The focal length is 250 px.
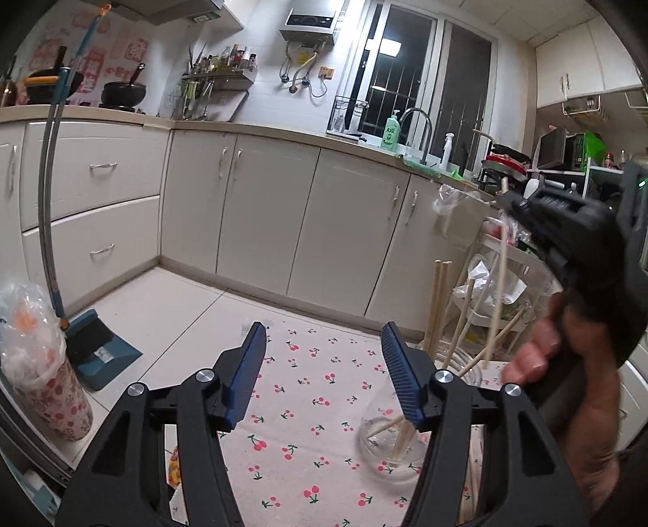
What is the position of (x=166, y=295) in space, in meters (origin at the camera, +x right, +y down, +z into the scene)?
(-0.762, 0.154, 1.046)

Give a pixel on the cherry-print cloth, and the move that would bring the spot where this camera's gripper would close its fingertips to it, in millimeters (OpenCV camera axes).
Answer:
(308,405), offset (-15, 126, 120)

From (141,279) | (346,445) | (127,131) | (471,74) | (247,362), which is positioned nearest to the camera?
(247,362)

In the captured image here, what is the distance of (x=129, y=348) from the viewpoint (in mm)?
679

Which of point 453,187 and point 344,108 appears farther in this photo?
point 344,108

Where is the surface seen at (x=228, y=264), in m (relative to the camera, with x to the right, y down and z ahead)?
(-0.469, 0.002, 1.190)

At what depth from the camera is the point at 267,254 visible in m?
1.14

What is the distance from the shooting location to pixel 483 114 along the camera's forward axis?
1411 millimetres

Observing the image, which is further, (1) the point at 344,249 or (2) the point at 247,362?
(1) the point at 344,249

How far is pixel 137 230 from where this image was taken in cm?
99.0

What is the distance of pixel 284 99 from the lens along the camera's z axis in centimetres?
138.9

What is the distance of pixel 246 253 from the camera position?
3.787 feet

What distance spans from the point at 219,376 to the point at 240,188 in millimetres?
1101

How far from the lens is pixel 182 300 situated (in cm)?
105.3

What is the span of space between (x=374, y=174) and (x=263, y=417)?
3.158 feet

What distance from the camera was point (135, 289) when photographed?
993mm

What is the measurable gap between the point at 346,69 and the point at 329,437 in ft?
6.11

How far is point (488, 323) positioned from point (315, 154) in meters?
1.01
